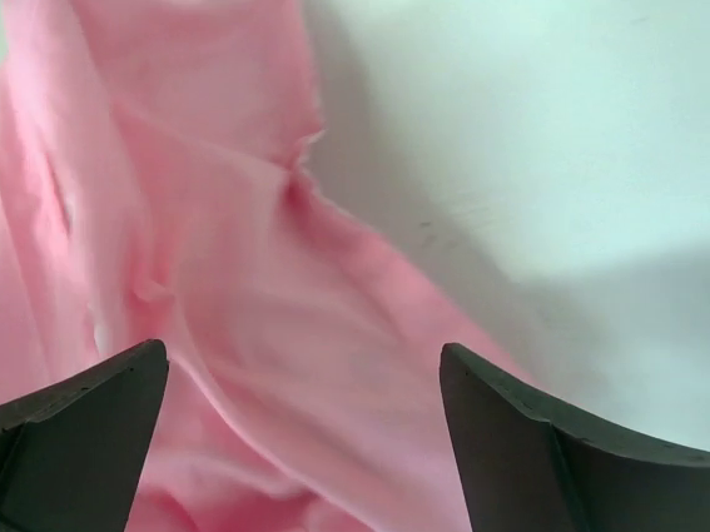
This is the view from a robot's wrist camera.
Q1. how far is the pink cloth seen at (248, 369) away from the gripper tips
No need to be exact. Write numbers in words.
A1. ten centimetres

